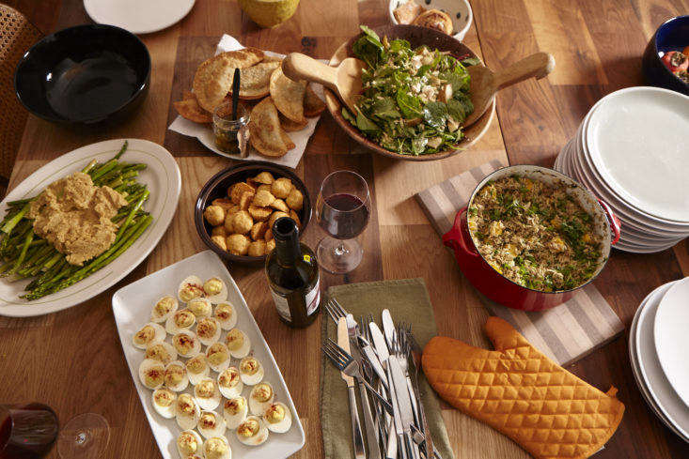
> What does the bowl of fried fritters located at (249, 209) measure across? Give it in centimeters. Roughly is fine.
It measures about 22 cm.
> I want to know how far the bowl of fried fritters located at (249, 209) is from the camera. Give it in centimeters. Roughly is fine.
Roughly 101 cm.
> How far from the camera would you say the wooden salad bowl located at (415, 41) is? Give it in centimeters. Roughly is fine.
Close to 117 cm.
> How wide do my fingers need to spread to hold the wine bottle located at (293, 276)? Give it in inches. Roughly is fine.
3 in wide.
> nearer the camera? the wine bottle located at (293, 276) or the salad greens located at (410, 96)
The wine bottle is closer.
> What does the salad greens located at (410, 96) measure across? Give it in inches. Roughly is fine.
Around 12 in across.
